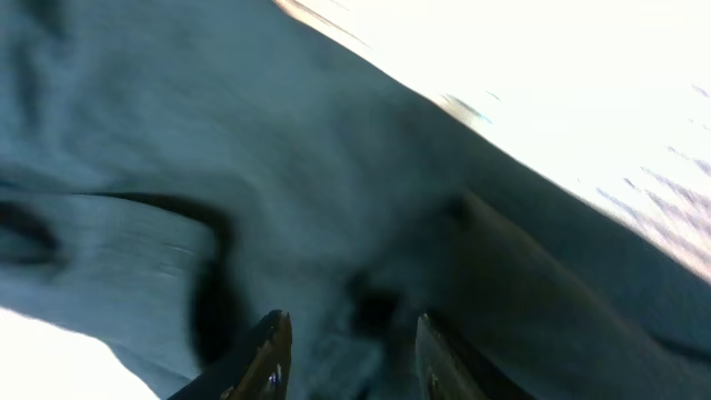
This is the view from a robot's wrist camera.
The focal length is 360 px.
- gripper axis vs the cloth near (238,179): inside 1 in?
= no
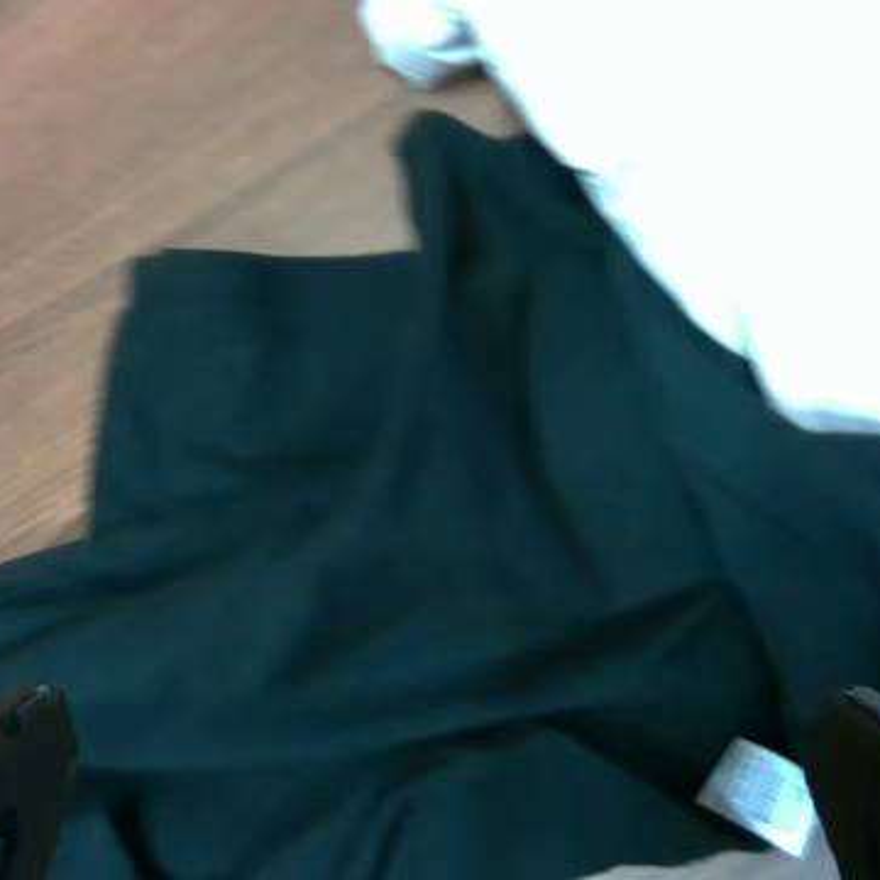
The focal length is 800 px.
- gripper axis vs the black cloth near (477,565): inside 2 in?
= no
